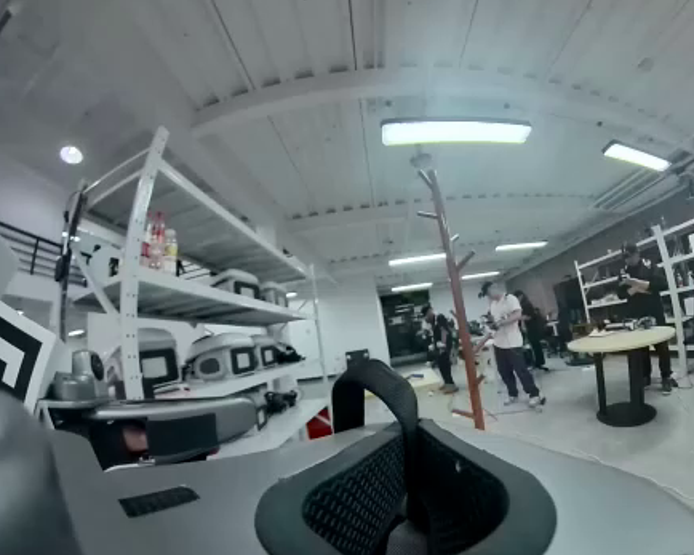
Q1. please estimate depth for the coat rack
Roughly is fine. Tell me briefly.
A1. Around 0.7 m.

